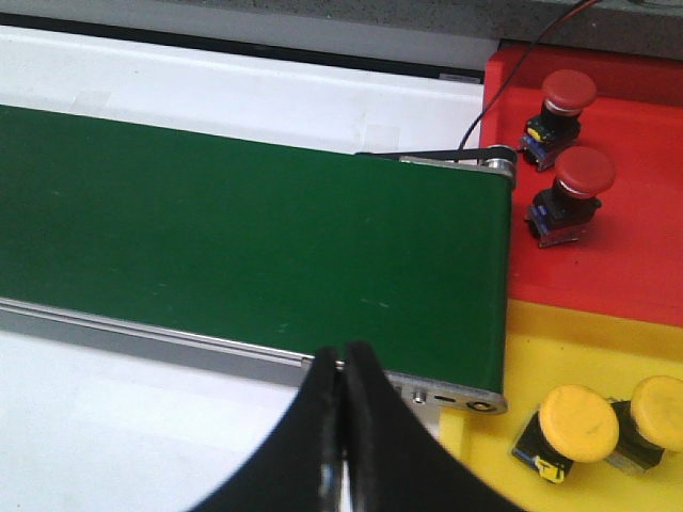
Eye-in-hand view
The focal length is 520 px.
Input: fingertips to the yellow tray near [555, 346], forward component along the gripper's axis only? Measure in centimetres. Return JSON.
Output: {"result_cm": 21.8}
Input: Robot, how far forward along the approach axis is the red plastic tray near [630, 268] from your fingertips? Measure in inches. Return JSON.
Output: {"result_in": 10.4}
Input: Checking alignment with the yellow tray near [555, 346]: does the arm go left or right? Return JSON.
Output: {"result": "right"}
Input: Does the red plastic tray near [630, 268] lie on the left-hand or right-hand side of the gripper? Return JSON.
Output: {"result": "right"}
